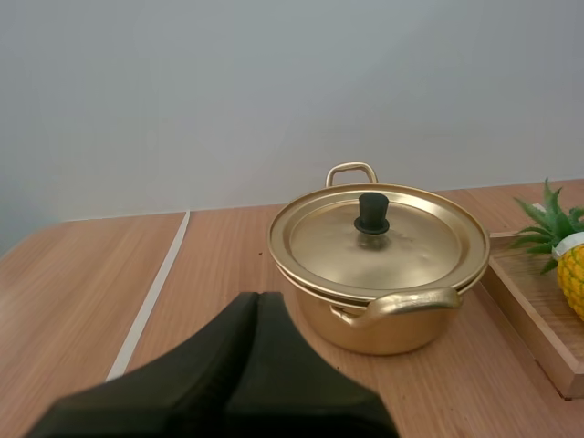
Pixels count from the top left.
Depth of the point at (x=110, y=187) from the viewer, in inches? 19.0 in
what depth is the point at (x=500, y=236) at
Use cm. 34.8 cm
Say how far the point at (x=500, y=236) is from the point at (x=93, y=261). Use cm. 44.5 cm
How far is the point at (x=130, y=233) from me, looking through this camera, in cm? 46.1 cm
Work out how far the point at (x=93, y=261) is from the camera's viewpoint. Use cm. 41.1 cm
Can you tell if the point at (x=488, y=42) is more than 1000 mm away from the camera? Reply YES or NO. NO
